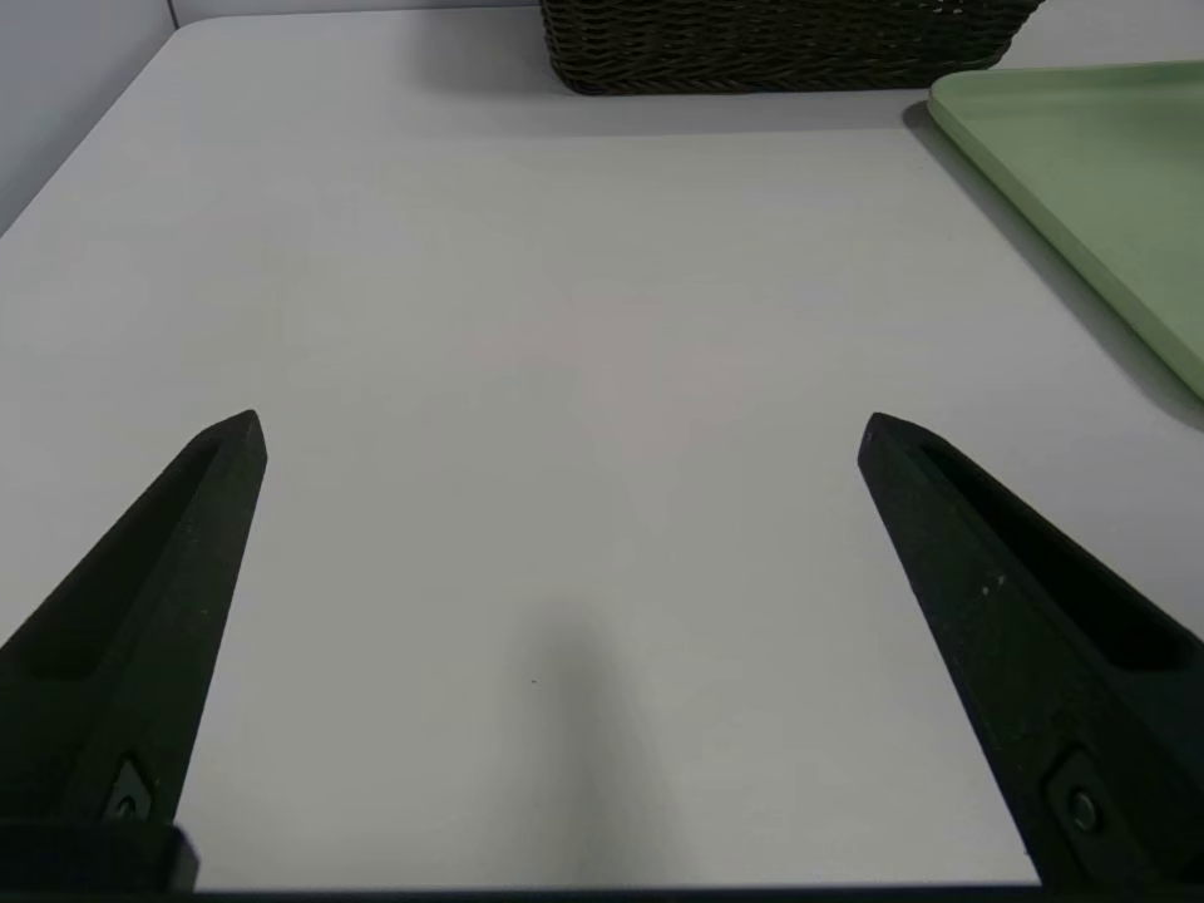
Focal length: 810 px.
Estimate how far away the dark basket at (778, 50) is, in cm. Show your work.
Actual size ~ 23.9 cm
Edges: (547, 48), (1008, 48)
Size in pixels = 1008 - 547 = 461 px
Distance from the camera = focal length * actual size / size in pixels = 810 * 23.9 / 461 = 42.0 cm
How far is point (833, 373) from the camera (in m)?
0.269
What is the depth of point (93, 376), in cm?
28.3
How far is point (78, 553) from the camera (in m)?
0.226
